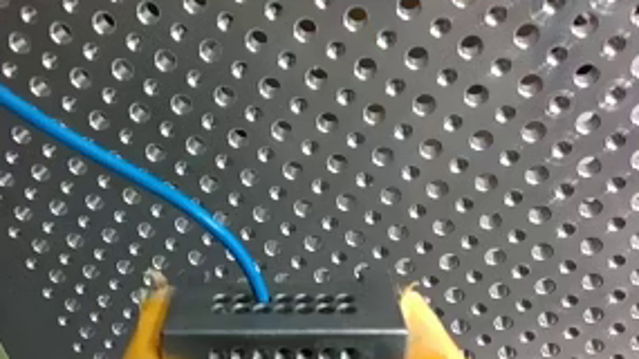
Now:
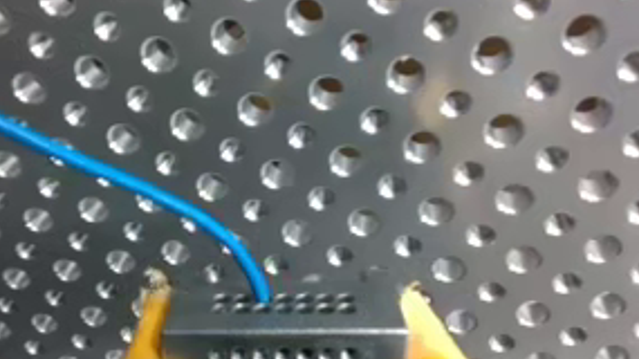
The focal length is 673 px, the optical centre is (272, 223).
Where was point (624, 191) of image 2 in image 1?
[447, 152]
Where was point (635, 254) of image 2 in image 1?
[457, 192]
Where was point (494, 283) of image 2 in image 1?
[375, 212]
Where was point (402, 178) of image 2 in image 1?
[315, 141]
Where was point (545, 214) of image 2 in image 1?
[402, 166]
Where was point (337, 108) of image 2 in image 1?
[274, 96]
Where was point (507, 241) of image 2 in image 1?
[381, 183]
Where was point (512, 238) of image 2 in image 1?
[383, 182]
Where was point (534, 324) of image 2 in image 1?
[401, 239]
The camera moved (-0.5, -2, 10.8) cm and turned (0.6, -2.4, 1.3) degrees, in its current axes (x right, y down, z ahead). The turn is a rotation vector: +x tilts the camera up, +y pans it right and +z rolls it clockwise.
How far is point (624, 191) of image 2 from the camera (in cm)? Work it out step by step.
Same point in image 1: (447, 152)
Lens distortion: small
With the camera's turn undone = (447, 152) rotated by (-0.6, 2.4, -1.3) degrees = (476, 154)
Parallax in x = 476 - 624 = -148 px
Pixels from centre = 476 - 272 = 204 px
Depth = (focal length * move right - pixels from centre * move ahead) / parallax = (673 * (-0.5) - 204 * 10.8) / (-148) = (-336.5 - 2203.2) / (-148) = -2539.7 / (-148) = 17.2 cm
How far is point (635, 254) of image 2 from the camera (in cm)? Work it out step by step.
Same point in image 1: (457, 192)
Lens distortion: small
With the camera's turn undone = (457, 192) rotated by (-0.6, 2.4, -1.3) degrees = (487, 194)
Parallax in x = 487 - 635 = -148 px
Pixels from centre = 487 - 272 = 215 px
Depth = (focal length * move right - pixels from centre * move ahead) / parallax = (673 * (-0.5) - 215 * 10.8) / (-148) = (-336.5 - 2322) / (-148) = -2658.5 / (-148) = 18.0 cm
